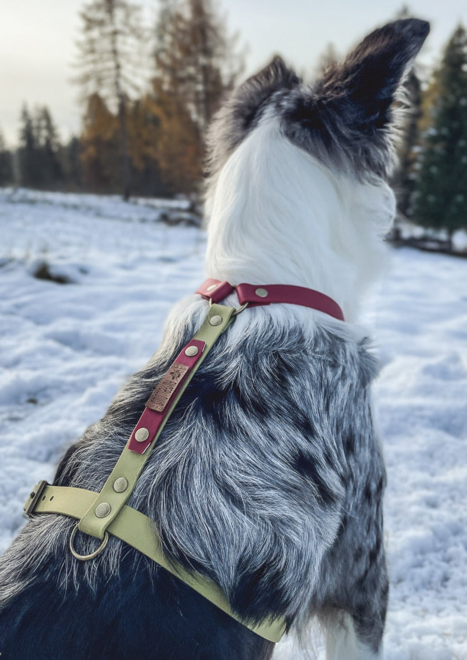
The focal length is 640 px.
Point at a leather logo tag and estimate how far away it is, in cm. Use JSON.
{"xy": [166, 387], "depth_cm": 54.2}
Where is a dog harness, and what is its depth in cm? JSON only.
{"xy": [148, 434], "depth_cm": 51.7}
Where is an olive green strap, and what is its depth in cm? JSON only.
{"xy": [141, 541], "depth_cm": 47.0}
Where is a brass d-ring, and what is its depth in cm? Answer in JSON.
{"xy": [92, 554], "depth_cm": 46.3}
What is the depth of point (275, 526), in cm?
49.8
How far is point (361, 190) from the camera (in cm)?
72.9
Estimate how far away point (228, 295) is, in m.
0.653
